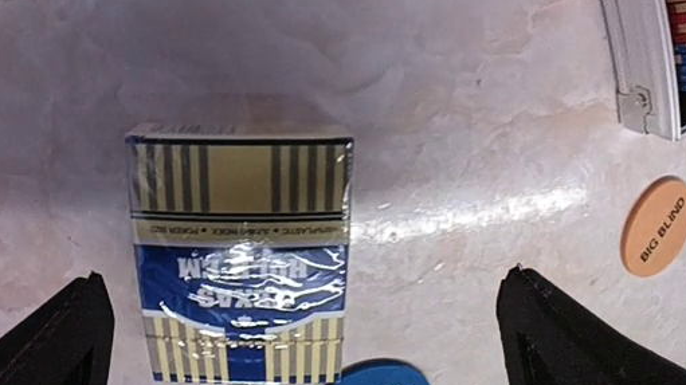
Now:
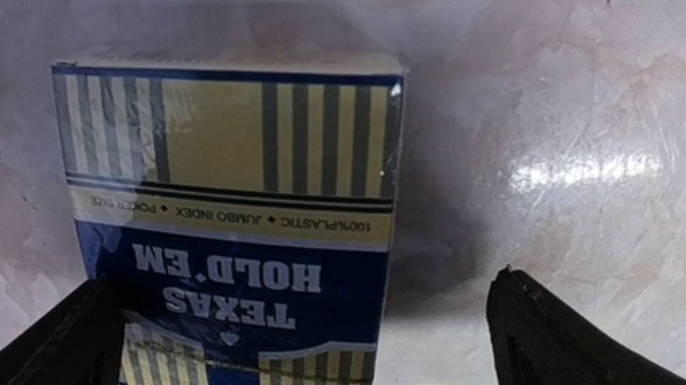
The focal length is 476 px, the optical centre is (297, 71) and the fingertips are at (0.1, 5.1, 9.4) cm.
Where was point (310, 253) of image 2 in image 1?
[300, 250]
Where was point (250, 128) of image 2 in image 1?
[263, 173]
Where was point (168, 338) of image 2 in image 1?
[198, 328]
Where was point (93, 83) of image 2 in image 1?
[158, 150]
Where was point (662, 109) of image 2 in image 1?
[522, 148]
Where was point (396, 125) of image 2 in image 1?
[350, 167]
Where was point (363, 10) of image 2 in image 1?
[321, 97]
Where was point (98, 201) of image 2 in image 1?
[156, 229]
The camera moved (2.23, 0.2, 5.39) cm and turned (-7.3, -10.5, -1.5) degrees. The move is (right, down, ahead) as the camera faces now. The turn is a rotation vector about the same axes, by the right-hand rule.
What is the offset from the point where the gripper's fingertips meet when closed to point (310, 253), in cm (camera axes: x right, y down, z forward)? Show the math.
Same point in image 1: (300, 250)
Lens distortion: small
Corrected for the turn = (300, 250) rotated by (7.3, 10.5, 1.5) degrees = (383, 187)
Disparity in x = 383 - 310 = 73 px
Pixels from centre = 383 - 297 = 86 px
Depth = (focal length * move right - pixels from centre * move ahead) / disparity = (476 * 2.23 - 86 * 5.39) / 73 = (1061.48 - 463.54) / 73 = 597.94 / 73 = 8.2 cm
Right of the camera: about 0.2 cm
Down from the camera: about 3.3 cm
Offset = (right, down, depth) - fingertips = (0.2, 3.3, 8.2) - (0.1, 5.1, 9.4) = (0.1, -1.8, -1.2) cm
Would the fingertips close on that exact spot? no
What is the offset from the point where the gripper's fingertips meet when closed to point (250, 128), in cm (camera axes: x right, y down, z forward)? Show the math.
Same point in image 1: (263, 173)
Lens distortion: small
Corrected for the turn = (263, 173) rotated by (7.3, 10.5, 1.5) degrees = (349, 111)
Disparity in x = 349 - 250 = 99 px
Pixels from centre = 349 - 297 = 52 px
Depth = (focal length * move right - pixels from centre * move ahead) / disparity = (476 * 2.23 - 52 * 5.39) / 99 = (1061.48 - 280.28) / 99 = 781.2 / 99 = 7.9 cm
Right of the camera = (x - centre x) * depth / focal length = (250 - 297) * 7.9 / 476 = -0.8 cm
Down from the camera = (y - centre y) * depth / focal length = (128 - 71) * 7.9 / 476 = 0.9 cm
Offset = (right, down, depth) - fingertips = (-0.8, 0.9, 7.9) - (0.1, 5.1, 9.4) = (-0.9, -4.2, -1.5) cm
Would the fingertips close on that exact spot? no
